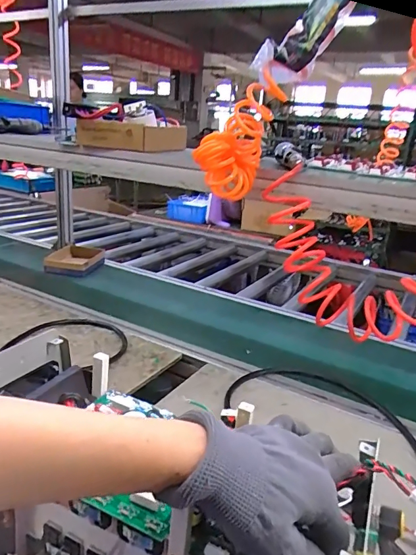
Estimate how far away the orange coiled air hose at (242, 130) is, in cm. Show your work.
Edge pixels: (286, 95), (207, 185)
Physical size ≈ 19.9 cm
Apparent size = √((286 - 207)² + (185 - 95)²) = 120 px
Focal length ≈ 430 px
Depth = focal length · physical size / apparent size = 430 · 19.9 / 120 = 71.3 cm
